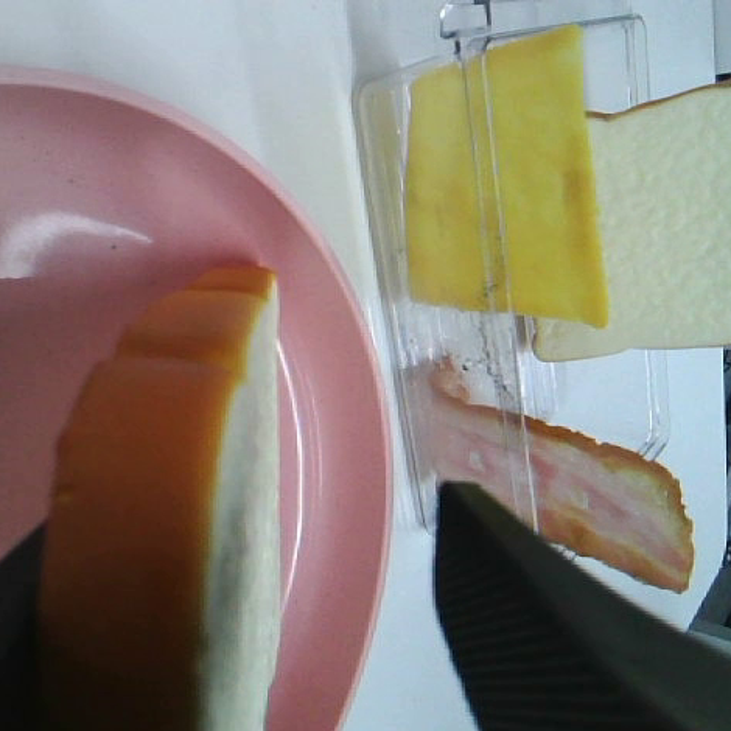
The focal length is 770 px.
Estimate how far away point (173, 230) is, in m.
0.20
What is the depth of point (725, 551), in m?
0.64
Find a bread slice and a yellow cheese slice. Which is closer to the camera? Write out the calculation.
Bread slice: at (682, 162), depth ≈ 29.8 cm
Yellow cheese slice: at (554, 263), depth ≈ 22.2 cm
Compare the depths: 22.2 < 29.8
Closer: yellow cheese slice
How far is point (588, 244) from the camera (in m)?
0.21
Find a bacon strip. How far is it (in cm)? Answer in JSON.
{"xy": [608, 501], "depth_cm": 23.6}
